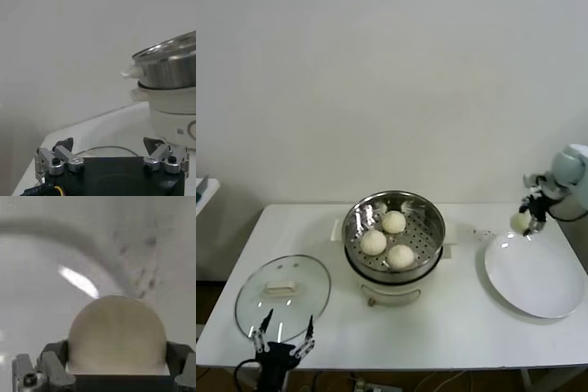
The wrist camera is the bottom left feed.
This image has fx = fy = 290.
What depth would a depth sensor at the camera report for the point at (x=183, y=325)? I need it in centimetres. About 38.9 cm
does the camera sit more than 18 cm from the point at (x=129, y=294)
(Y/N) Y
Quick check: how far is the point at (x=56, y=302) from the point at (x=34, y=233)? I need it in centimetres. About 8.6 cm
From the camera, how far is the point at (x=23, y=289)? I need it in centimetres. About 34.6 cm
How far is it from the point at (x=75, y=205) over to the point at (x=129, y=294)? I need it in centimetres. About 12.9 cm
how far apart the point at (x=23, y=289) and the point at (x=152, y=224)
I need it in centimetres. About 18.1 cm
